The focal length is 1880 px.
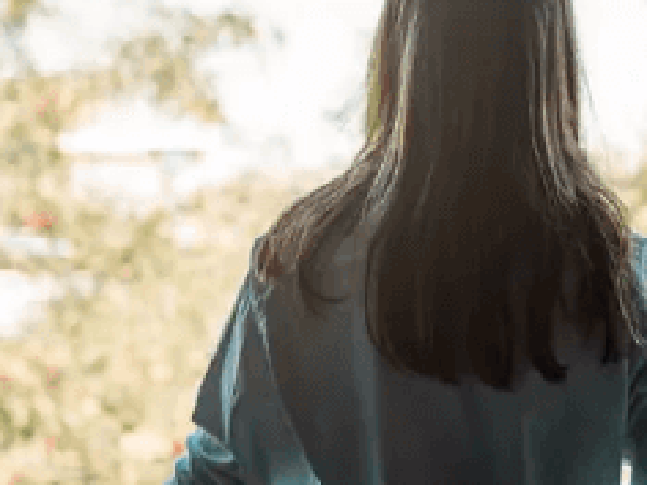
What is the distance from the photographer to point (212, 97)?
236 centimetres

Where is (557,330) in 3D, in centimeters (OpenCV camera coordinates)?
(21, 8, 167)

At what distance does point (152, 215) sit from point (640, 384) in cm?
84

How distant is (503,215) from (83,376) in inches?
36.7

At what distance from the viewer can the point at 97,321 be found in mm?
2428

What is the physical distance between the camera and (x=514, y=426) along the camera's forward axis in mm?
1675

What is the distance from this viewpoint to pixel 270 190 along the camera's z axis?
237 centimetres

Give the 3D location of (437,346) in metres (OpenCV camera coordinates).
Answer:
(0.10, 0.09, 1.65)

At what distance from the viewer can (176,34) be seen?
2.36 meters

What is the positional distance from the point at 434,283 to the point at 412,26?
0.25 metres

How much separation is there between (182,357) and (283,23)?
0.45 m

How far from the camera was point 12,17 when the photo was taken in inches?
94.2

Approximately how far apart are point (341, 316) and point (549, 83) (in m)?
0.28

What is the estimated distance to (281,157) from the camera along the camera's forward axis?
2.36 meters

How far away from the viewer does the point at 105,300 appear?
242 centimetres

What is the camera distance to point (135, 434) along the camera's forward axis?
245cm

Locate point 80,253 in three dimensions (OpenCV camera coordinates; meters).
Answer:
(-0.30, 0.01, 2.41)

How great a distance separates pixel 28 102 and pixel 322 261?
0.80m
